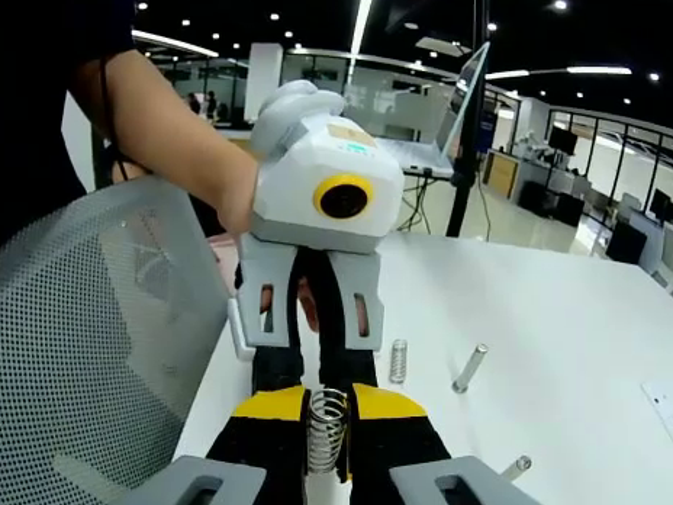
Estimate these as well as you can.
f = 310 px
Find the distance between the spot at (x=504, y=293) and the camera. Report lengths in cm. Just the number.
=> 45.0
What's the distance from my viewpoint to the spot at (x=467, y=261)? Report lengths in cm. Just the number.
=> 53.8
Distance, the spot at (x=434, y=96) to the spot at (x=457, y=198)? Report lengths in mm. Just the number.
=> 5076
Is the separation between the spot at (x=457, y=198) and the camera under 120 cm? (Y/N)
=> Y
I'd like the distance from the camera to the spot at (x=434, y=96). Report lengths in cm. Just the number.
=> 477.8
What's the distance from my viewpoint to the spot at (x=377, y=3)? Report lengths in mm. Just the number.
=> 3406
